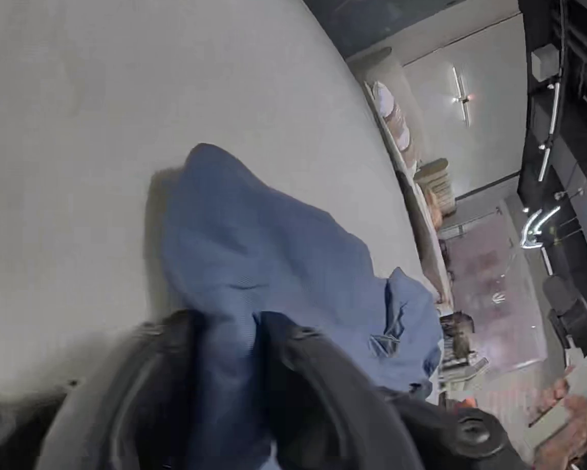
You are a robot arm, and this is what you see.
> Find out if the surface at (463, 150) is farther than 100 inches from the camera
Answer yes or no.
Yes
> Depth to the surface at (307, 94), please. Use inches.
It's 15.0 inches away.
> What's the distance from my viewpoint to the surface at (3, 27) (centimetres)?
About 5.1 centimetres from the camera.
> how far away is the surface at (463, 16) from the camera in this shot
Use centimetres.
Around 228.4 centimetres.
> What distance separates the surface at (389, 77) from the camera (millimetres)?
Close to 2799 millimetres.
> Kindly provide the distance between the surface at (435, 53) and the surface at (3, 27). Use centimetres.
375.8 centimetres or so.
